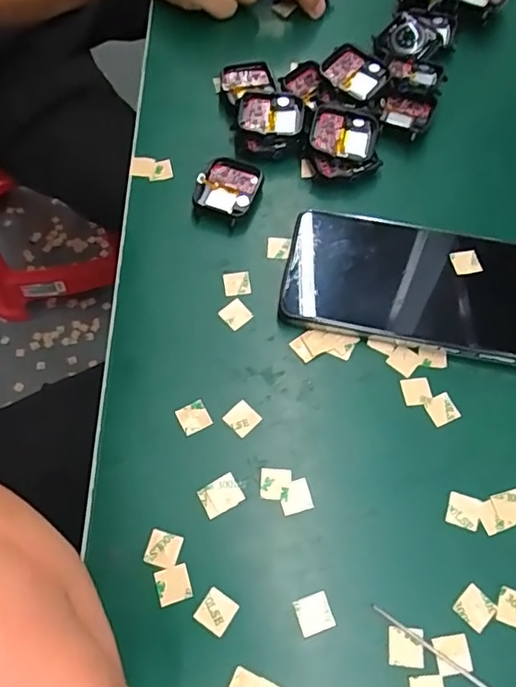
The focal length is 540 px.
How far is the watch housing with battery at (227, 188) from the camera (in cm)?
34.8
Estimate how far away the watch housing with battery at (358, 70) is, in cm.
36.8
